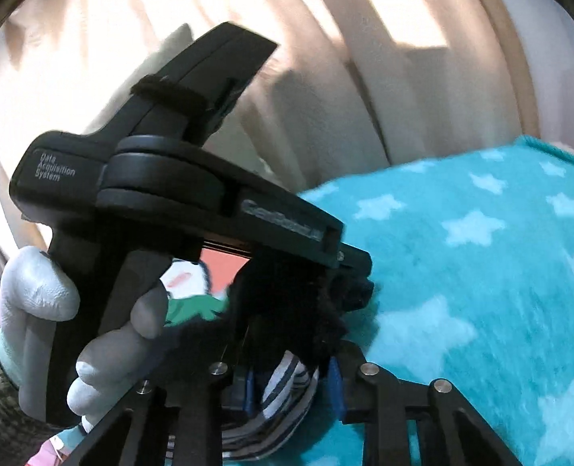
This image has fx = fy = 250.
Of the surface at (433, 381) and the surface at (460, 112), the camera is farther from the surface at (460, 112).
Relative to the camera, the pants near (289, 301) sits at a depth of 10 centimeters.
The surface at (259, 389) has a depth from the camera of 8 centimeters.
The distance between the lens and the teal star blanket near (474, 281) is 12 centimeters.
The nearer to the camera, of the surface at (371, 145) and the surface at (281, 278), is the surface at (281, 278).
